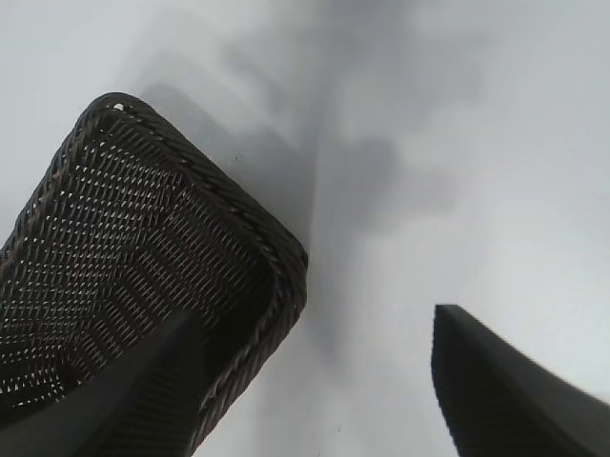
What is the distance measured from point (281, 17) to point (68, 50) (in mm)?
244

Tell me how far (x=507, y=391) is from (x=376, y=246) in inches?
10.29

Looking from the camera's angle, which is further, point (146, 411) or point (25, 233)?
point (25, 233)

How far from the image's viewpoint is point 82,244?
378 millimetres

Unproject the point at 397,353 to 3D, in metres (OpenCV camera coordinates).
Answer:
(0.061, 0.093, 0.333)

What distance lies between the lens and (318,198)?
36.9 cm

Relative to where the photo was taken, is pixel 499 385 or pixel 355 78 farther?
pixel 355 78

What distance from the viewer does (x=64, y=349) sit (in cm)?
39.2

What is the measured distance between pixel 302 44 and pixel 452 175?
161 millimetres

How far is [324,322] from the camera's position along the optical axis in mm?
357

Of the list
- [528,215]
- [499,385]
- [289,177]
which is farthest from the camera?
[289,177]

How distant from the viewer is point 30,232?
1.139 feet

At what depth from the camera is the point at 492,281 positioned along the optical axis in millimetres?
314

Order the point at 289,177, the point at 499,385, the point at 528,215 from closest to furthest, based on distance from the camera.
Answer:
the point at 499,385 → the point at 528,215 → the point at 289,177

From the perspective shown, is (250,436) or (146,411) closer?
(146,411)

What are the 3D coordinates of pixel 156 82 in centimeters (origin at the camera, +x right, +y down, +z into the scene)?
(-13.8, -12.4, 44.9)

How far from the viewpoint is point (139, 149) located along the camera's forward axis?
0.372m

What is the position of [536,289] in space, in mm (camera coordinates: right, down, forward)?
(141, 45, 304)

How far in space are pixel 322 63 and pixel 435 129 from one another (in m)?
0.105

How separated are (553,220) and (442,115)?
3.90 inches

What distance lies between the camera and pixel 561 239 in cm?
30.2

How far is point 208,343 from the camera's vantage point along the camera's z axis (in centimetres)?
37.3

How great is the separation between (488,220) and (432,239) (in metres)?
0.038
